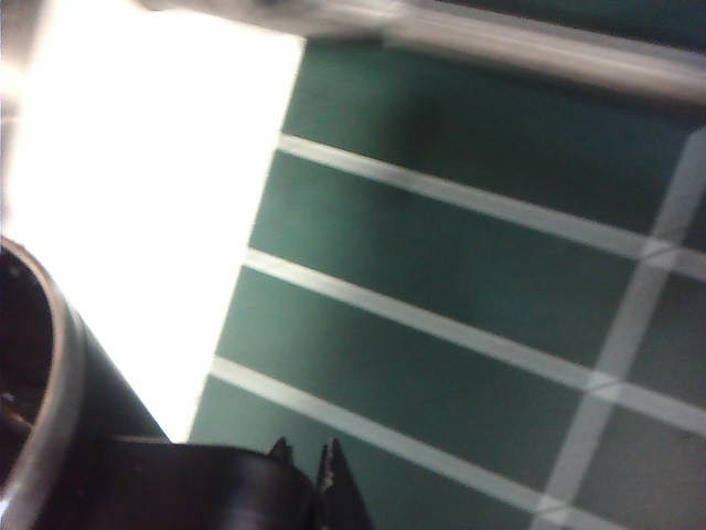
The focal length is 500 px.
### How far apart, point to point, are the surface at <456, 122> and the surface at <575, 398>? A rough figure will do.
17 cm.

### depth of the surface at <484, 265>
A rough figure will do.
30 cm.

### The surface at <453, 380> is how far from the camera? A rough figure will do.
30 cm.

### How far back from the lens is the surface at <575, 398>? A rough figure will do.
29 cm.

### camera to the surface at <286, 228> distance pls
A rough figure will do.
32 cm.

### Along the viewing direction, how far away is the surface at <681, 354>? A rough figure will do.
28 cm.

### More than 60 cm between the camera and the surface at <627, 124>? Write 1 for yes and 0 for no.
0

### What's the depth to the surface at <456, 122>? A rough figure will do.
29 cm.

